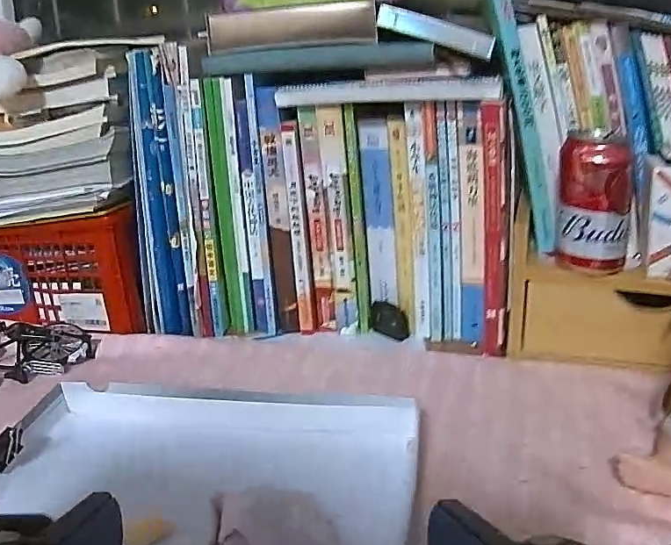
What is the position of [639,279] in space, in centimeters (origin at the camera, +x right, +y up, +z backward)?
(26.5, 0.0, -52.9)

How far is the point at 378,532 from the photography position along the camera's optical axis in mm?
381

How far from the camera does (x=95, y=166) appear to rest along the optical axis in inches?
23.42

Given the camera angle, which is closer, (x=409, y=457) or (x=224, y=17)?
(x=409, y=457)

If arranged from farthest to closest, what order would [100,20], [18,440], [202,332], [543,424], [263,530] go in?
[100,20], [202,332], [543,424], [18,440], [263,530]

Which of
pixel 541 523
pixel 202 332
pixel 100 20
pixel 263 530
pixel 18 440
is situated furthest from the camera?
pixel 100 20

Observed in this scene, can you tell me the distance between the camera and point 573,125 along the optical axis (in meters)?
0.57

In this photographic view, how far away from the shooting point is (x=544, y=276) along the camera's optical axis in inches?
21.89

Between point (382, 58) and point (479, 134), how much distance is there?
0.11m

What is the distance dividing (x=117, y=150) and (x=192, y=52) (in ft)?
0.39

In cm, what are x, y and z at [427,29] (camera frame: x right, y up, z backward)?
(8.1, 21.1, -53.7)

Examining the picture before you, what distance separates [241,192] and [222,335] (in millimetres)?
155

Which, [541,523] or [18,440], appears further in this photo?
[18,440]

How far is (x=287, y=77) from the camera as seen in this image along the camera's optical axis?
589 millimetres

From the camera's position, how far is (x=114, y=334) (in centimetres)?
65.3

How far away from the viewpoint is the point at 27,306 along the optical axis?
0.69 meters

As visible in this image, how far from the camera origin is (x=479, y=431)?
1.578 ft

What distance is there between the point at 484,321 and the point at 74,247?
41.6cm

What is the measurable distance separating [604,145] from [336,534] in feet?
1.19

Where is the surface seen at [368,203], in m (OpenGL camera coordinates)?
(0.032, 0.066, -0.624)

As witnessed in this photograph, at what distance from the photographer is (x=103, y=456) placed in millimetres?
459

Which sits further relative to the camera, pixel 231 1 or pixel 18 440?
pixel 231 1

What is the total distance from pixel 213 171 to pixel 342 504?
0.35m
